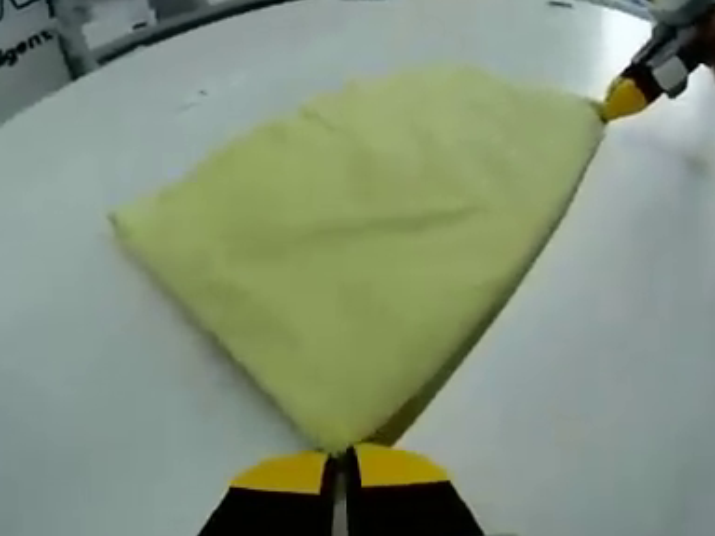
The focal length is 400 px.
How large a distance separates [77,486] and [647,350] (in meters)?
0.25

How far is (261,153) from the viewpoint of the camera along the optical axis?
10.36 inches

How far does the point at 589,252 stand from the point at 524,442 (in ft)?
0.38

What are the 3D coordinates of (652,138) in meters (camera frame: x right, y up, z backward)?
(0.287, 0.123, -0.287)

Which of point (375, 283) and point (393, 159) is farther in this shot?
point (393, 159)

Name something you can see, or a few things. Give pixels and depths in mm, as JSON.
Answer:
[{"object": "cloth", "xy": [364, 226], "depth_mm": 193}]

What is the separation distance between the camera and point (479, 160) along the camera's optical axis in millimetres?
239

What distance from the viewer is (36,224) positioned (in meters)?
0.25

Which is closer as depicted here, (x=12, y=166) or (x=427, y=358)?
(x=427, y=358)

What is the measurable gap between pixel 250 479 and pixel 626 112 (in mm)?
366

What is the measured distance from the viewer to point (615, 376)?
0.14 meters

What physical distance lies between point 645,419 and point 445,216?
13.7 cm

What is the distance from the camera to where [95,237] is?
0.22 m

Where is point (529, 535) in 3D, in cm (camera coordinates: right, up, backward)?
(5.9, -8.7, -10.0)

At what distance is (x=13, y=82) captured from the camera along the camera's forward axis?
1.43 meters

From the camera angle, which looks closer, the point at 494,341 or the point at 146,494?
the point at 146,494

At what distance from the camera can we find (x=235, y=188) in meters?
0.23

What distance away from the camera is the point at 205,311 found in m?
0.17
